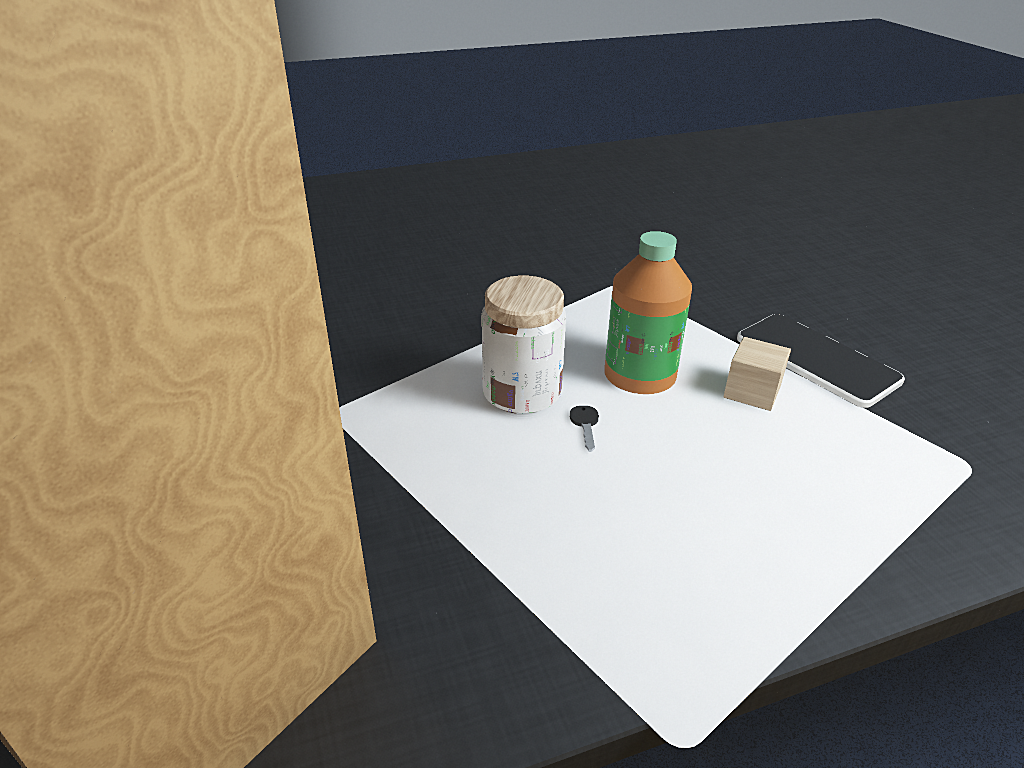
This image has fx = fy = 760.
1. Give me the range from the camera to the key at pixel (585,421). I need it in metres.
roughly 0.649 m
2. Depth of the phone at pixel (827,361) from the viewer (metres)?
roughly 0.718 m
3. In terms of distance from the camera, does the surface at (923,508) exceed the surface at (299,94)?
no
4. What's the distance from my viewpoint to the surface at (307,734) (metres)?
roughly 0.427 m
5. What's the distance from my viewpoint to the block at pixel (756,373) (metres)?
roughly 0.654 m
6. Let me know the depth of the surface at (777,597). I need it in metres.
roughly 0.506 m
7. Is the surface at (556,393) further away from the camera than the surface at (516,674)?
yes
